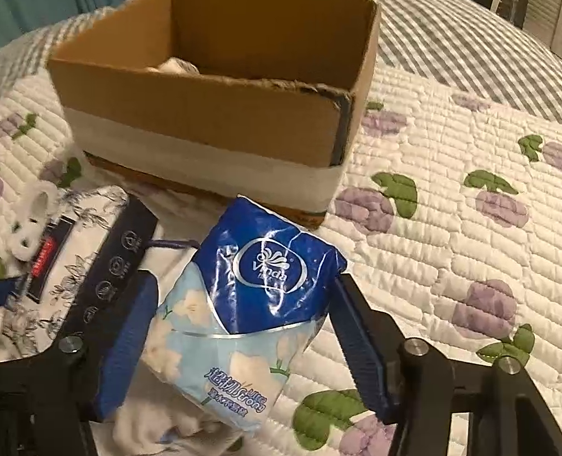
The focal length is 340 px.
Query: depth of the flowered pack at (77, 260)
A. 15.6 cm B. 43.6 cm C. 26.1 cm D. 72.8 cm
Result: A. 15.6 cm
Query: Could you work out the distance between the blue tissue packet at (244, 316) and the flowered pack at (77, 260)?
A. 10.5 cm B. 20.9 cm C. 5.3 cm
Result: A. 10.5 cm
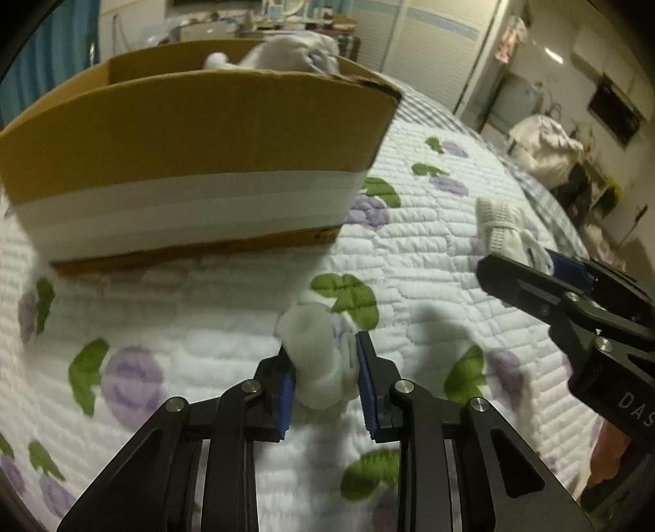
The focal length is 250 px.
Query: depth of the spot at (267, 165)
A. 5.2 cm B. 1.3 cm C. 10.2 cm D. 2.6 cm
Result: C. 10.2 cm
Query: Could you work out the distance between the spot at (301, 392) and the spot at (430, 448)?
A. 61.5 cm B. 28.7 cm C. 6.3 cm D. 13.4 cm
Result: C. 6.3 cm
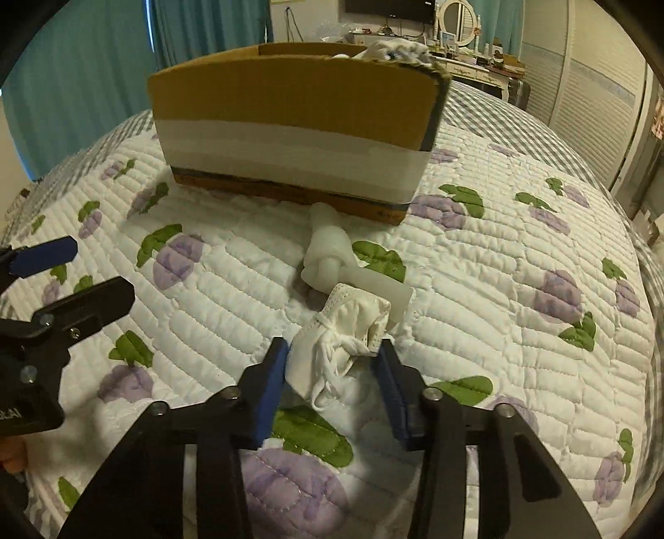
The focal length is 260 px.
Query: depth of the spot at (184, 171)
A. 18.2 cm B. 11.3 cm
Result: A. 18.2 cm
Query: Could you work out the distance between the spot at (501, 278) and the cardboard box at (290, 95)?
A. 8.4 cm B. 2.1 cm C. 4.2 cm D. 16.8 cm
Result: D. 16.8 cm
